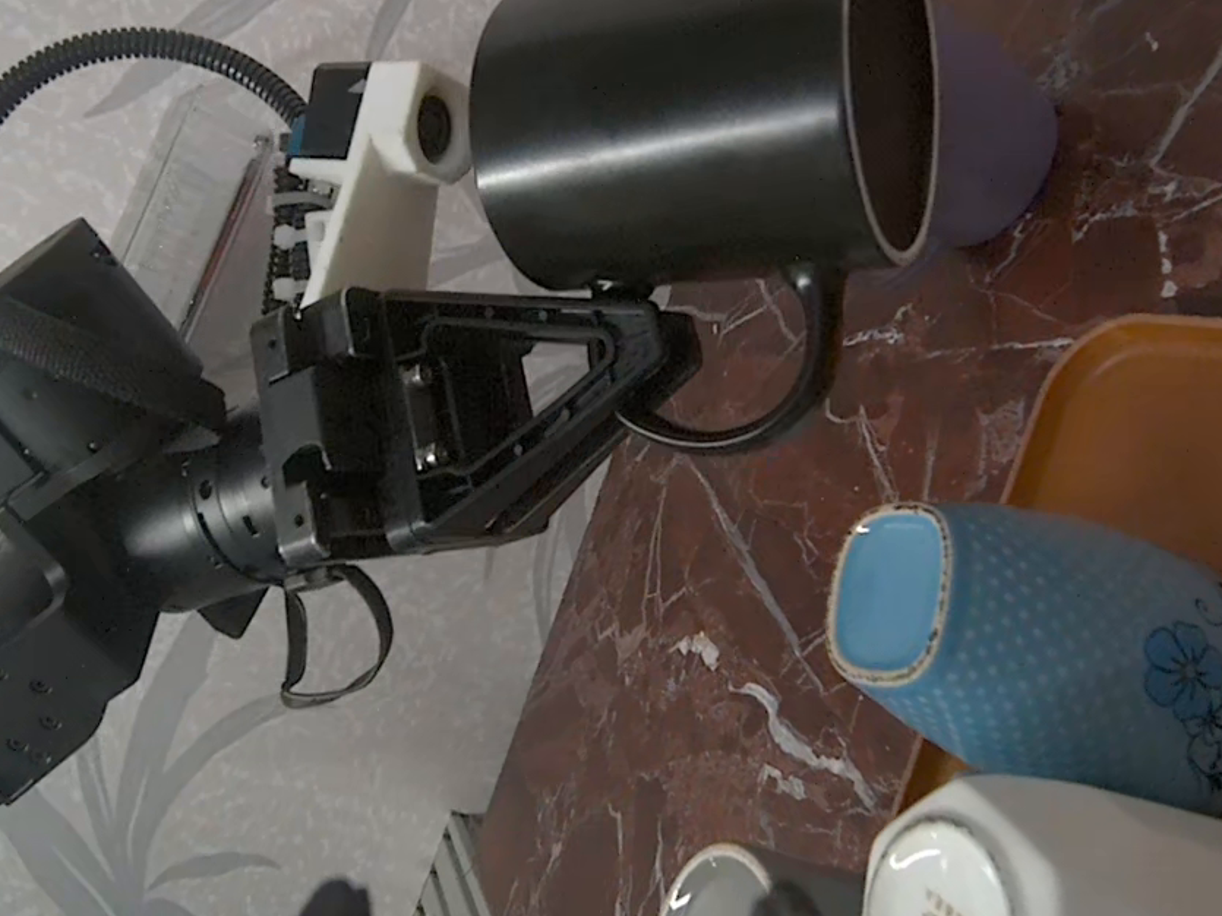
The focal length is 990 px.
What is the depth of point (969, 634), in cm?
26.0
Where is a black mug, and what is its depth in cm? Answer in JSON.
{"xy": [701, 85], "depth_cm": 21.8}
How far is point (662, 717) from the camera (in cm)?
58.1
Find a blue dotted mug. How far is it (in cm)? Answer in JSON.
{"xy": [1033, 634], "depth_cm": 26.0}
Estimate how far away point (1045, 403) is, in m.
0.379
